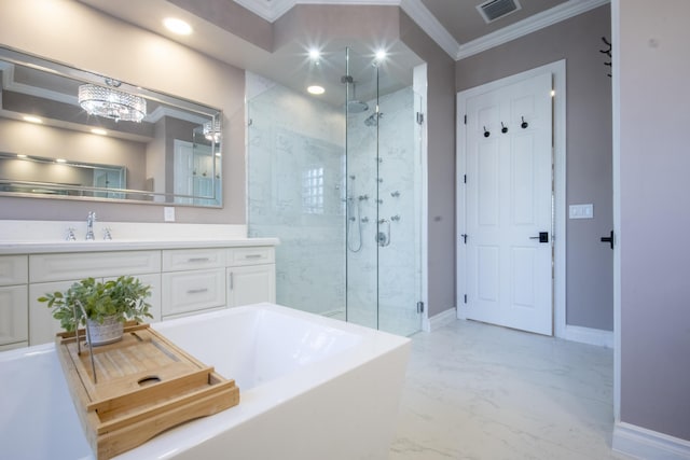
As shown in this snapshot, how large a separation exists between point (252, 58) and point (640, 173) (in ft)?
9.27

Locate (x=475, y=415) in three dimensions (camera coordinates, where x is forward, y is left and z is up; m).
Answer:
(1.70, -0.67, -0.95)

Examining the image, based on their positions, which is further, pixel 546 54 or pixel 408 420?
pixel 546 54

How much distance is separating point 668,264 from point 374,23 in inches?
97.4

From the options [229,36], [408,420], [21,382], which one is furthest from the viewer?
[229,36]

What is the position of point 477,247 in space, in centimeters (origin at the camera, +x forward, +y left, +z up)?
(341, -136, -18)

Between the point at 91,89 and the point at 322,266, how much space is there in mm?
2336

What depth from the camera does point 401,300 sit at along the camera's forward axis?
10.8 feet

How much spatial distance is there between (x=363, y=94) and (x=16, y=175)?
259 centimetres

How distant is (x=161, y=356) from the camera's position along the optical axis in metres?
0.79

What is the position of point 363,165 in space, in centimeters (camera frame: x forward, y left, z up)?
(319, -18, 62)

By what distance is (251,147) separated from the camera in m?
3.10

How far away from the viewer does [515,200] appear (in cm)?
315

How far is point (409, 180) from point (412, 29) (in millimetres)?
1312

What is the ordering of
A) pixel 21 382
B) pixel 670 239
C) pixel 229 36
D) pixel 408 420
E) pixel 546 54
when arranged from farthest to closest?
pixel 546 54
pixel 229 36
pixel 408 420
pixel 670 239
pixel 21 382

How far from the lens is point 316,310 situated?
3.37 meters

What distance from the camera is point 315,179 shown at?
11.4ft

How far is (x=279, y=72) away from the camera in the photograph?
124 inches

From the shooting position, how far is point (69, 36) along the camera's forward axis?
211cm

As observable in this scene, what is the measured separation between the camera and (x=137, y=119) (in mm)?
2383

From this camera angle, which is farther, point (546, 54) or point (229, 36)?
point (546, 54)

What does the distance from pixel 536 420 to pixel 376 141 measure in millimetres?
2421

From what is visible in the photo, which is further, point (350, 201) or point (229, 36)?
point (350, 201)
